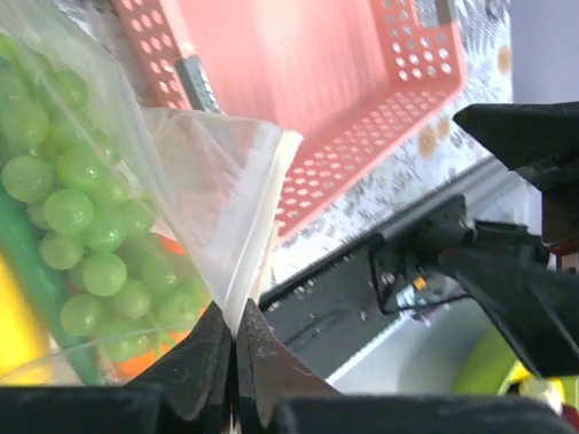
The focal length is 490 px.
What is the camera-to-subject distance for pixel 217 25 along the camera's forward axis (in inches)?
15.84

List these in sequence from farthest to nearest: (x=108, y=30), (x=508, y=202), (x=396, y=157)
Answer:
(x=508, y=202) → (x=396, y=157) → (x=108, y=30)

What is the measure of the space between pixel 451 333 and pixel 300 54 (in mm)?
467

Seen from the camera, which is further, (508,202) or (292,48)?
(508,202)

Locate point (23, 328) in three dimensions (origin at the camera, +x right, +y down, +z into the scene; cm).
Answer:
(-11.6, 4.9, 20.3)

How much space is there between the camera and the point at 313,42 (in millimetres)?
478

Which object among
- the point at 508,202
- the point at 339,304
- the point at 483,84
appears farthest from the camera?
the point at 508,202

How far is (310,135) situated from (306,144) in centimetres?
1.2

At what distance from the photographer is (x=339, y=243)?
53.9 centimetres

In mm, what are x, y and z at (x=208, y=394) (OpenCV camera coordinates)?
(-13, 28, 75)

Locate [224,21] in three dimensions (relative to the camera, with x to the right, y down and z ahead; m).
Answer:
(-0.054, -0.160, 0.407)

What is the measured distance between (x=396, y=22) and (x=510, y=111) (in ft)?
1.040

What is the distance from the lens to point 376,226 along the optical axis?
0.579 metres

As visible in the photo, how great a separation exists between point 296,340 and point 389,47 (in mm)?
324

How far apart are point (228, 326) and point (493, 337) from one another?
74.4 centimetres

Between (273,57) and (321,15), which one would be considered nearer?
(273,57)

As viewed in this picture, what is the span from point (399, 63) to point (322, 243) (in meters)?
0.209

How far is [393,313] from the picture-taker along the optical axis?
2.007 feet

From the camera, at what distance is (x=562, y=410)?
30.64 inches

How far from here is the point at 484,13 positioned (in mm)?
685

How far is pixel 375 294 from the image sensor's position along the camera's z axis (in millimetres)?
585

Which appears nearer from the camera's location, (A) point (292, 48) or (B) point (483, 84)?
(A) point (292, 48)

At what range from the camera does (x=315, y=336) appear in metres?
0.524
